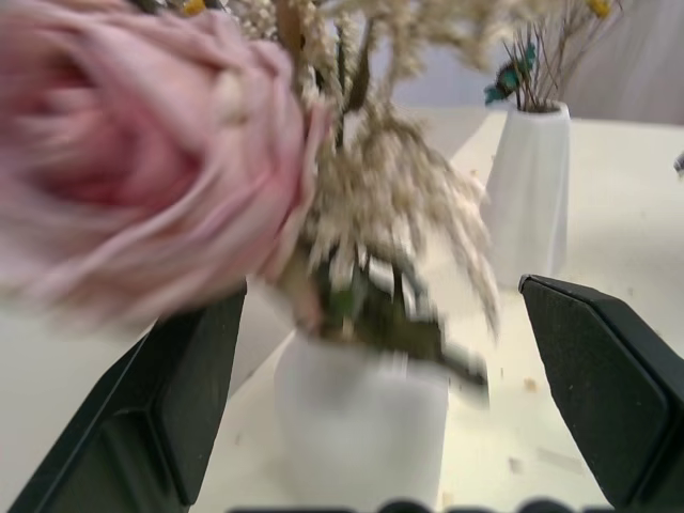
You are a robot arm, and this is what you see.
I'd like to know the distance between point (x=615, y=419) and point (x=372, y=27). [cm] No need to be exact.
My estimate is 8 centimeters.
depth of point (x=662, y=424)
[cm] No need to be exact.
About 6 centimeters from the camera.
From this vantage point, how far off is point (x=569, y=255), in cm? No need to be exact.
Its depth is about 40 centimeters.
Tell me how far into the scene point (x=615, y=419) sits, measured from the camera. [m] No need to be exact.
That's 0.07 meters.
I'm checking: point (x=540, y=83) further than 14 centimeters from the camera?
Yep
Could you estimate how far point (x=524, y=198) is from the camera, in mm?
Roughly 318 millimeters from the viewpoint.
